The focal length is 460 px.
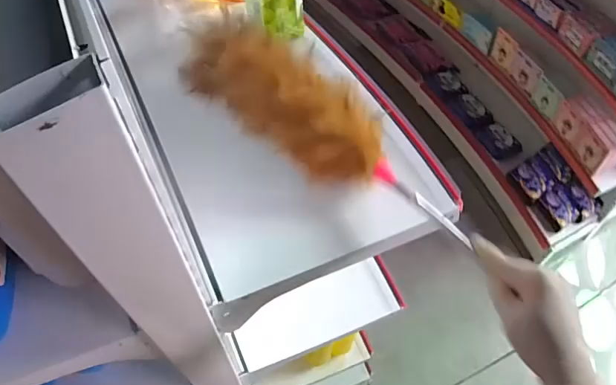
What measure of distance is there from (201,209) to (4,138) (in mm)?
323

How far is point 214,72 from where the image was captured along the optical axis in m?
0.531

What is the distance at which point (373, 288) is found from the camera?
2.425ft

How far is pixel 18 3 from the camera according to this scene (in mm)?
230

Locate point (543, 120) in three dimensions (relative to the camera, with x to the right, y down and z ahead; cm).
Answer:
(81.1, -27.6, 140.2)

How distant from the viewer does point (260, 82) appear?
1.608ft

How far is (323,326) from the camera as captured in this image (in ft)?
2.308

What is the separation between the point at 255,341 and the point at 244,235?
0.966ft

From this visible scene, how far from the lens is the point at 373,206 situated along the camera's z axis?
0.499 m

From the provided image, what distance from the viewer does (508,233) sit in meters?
1.563

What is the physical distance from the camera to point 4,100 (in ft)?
0.586

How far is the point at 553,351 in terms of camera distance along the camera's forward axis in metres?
0.304

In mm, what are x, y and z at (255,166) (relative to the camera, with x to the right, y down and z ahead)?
(-58, -29, 515)

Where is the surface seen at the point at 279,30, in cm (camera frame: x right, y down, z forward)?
(-2.9, -23.0, 62.1)
